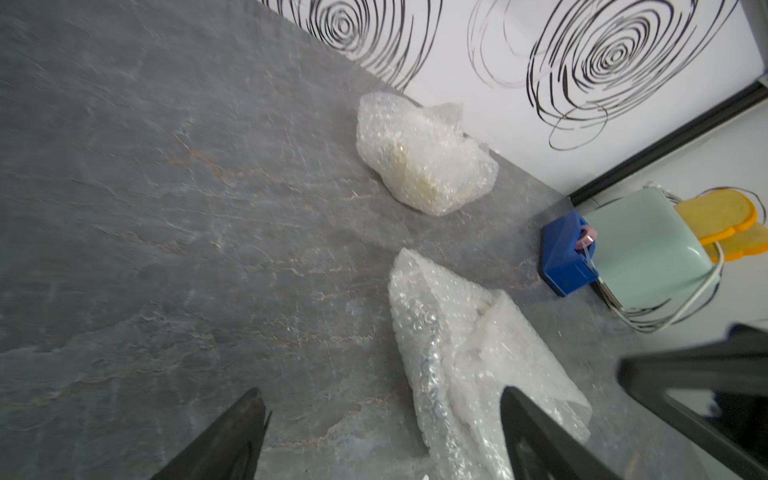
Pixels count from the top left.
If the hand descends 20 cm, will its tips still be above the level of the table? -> no
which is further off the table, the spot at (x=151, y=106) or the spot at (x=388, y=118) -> the spot at (x=388, y=118)
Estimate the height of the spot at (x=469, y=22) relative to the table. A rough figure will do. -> 12 cm
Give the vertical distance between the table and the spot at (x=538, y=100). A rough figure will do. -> 11 cm
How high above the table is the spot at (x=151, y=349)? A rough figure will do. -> 0 cm
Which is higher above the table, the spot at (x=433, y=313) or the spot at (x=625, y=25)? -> the spot at (x=625, y=25)
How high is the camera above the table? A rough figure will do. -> 21 cm
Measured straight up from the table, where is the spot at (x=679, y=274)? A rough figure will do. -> 13 cm
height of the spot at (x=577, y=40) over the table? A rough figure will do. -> 20 cm
